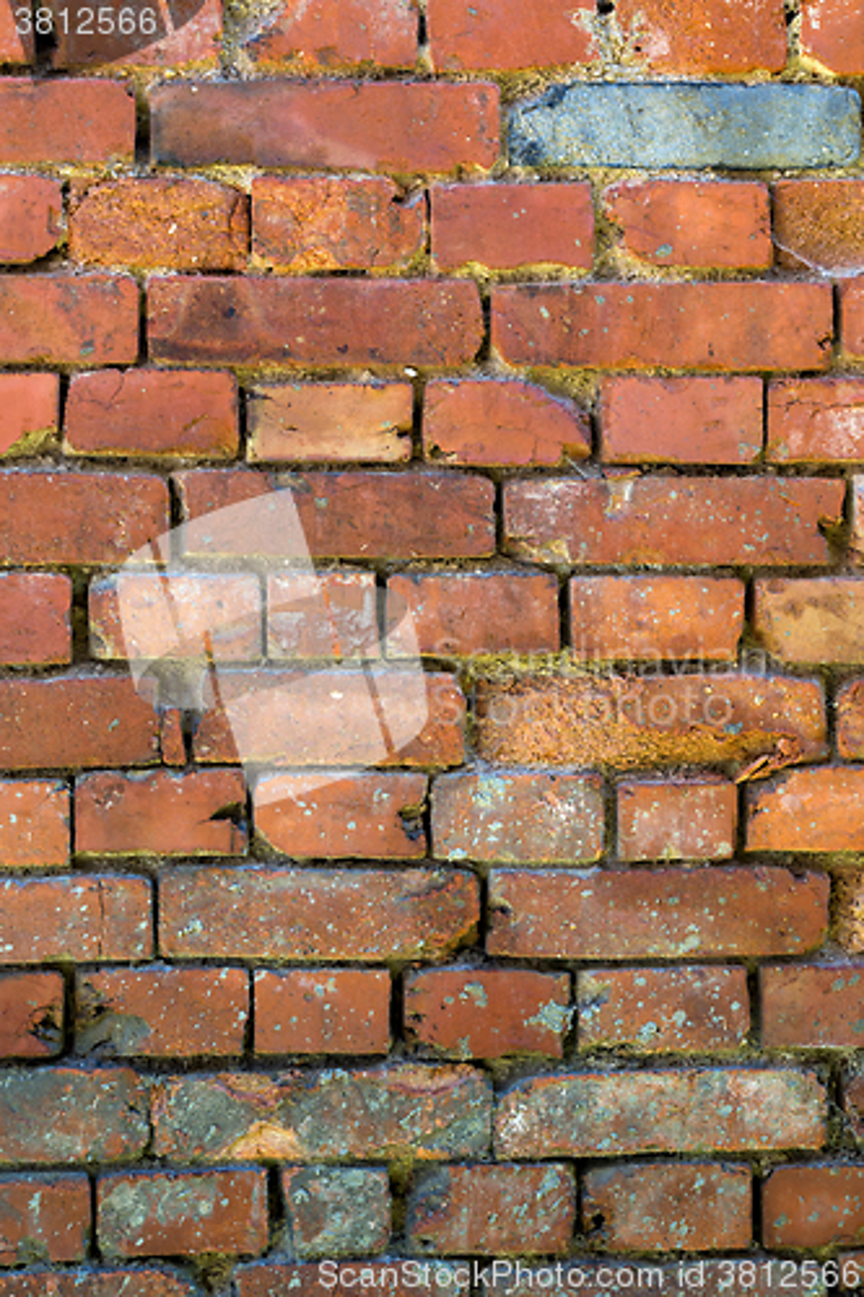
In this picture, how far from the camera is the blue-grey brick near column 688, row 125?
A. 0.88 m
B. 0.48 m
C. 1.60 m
A
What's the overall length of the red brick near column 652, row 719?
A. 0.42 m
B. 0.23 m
B
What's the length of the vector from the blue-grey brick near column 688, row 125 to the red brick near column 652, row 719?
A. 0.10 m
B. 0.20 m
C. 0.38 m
C
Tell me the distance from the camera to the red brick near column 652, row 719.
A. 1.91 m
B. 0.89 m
B
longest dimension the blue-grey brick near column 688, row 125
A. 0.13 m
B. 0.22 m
B
